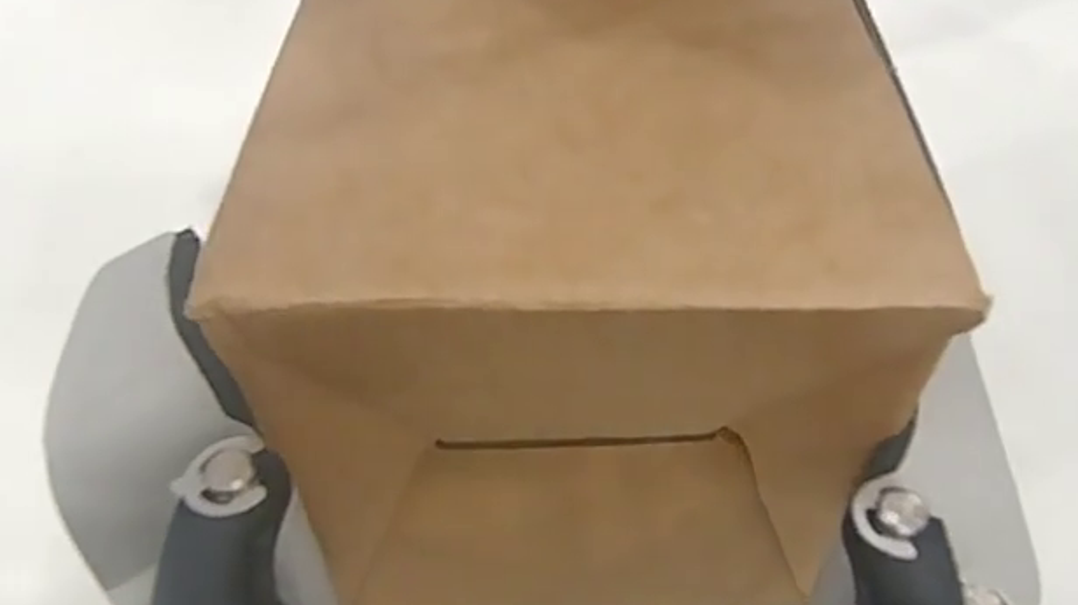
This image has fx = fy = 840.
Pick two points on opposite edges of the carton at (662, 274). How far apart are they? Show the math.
Real size ≈ 8.1 cm
Endpoints: (194, 293), (974, 262)
Size in pixels = √((974 − 194)² + (293 − 262)²) = 781 px
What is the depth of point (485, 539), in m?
0.116
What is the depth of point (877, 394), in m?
0.092
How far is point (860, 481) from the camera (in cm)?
10.2
